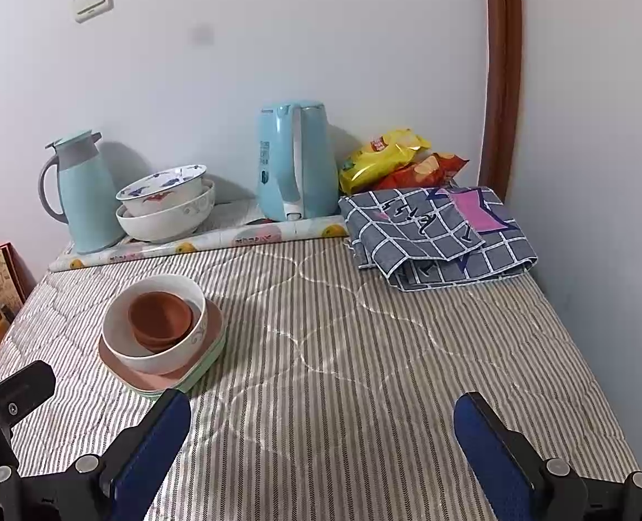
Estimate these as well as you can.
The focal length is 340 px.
camera range to the surface at <166, 510> (inches) = 8.6
lens-to-surface at <264, 15> distance (inches) = 20.3
distance between the surface at <424, 391> and the surface at <171, 146> (inches) = 25.3
the surface at <274, 308> range from camera (inches) = 16.8
distance the surface at <67, 103> to the surface at <480, 374> (inches) = 35.0
the surface at <171, 146> depth estimate (inches) = 25.0
the surface at <67, 103> to the surface at <480, 374> depth separation (inches) = 8.2
